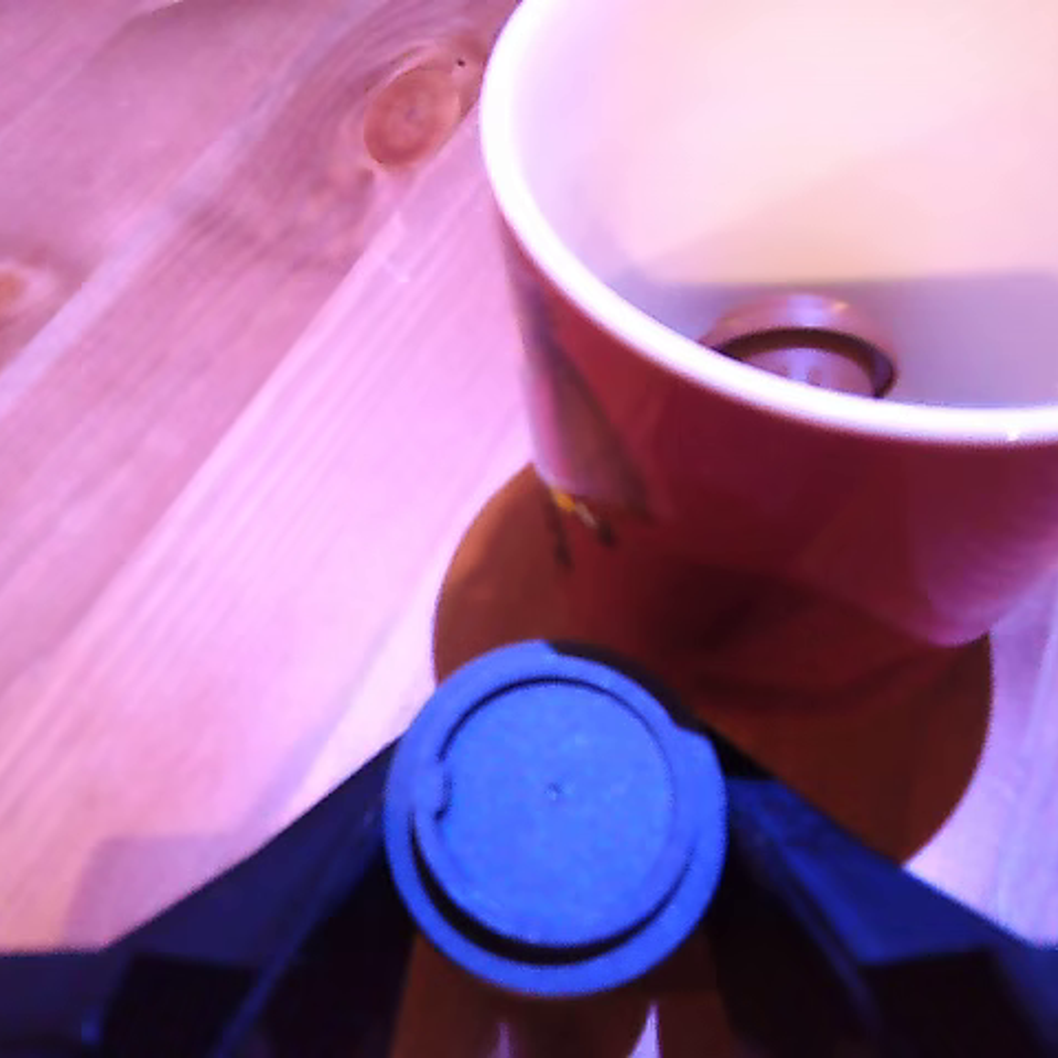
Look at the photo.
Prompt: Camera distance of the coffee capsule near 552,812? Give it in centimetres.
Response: 9.4 cm

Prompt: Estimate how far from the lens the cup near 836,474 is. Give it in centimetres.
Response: 8.4 cm

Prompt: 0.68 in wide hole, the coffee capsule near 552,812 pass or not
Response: Nope

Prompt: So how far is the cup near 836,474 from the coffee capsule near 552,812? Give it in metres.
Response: 0.040 m

